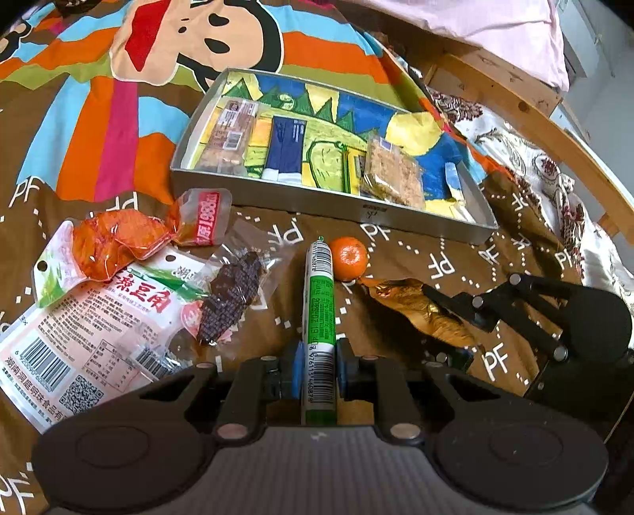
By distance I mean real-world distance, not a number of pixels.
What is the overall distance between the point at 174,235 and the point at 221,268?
40mm

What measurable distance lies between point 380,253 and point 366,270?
0.029 metres

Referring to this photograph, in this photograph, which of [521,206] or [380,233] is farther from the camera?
[521,206]

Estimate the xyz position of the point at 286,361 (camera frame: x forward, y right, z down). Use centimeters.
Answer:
(11.5, -1.3, 3.5)

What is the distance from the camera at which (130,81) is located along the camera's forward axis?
23.5 cm

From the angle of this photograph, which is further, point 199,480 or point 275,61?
point 275,61

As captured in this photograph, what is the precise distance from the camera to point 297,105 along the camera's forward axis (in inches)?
14.75

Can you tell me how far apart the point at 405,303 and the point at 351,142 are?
0.264 metres

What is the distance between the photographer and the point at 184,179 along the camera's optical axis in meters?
0.218

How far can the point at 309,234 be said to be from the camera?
25.0cm

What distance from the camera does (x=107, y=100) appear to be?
0.741 ft

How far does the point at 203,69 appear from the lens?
330mm

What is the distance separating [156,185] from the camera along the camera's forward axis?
218 millimetres

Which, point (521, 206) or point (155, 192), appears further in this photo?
point (521, 206)

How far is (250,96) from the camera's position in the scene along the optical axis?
1.166 feet

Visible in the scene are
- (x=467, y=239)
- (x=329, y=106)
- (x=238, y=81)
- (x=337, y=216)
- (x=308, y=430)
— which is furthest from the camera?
(x=329, y=106)

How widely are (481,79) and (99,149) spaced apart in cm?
77.7

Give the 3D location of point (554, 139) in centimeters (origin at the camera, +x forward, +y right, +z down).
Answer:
(40.8, 48.4, -27.9)

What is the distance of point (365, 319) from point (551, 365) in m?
0.133

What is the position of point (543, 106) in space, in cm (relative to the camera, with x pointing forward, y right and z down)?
(43.0, 50.0, -37.7)

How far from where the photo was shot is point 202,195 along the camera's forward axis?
0.176m

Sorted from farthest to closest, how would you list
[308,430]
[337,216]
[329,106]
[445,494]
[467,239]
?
[329,106]
[467,239]
[337,216]
[308,430]
[445,494]

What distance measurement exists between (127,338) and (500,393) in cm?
17.0
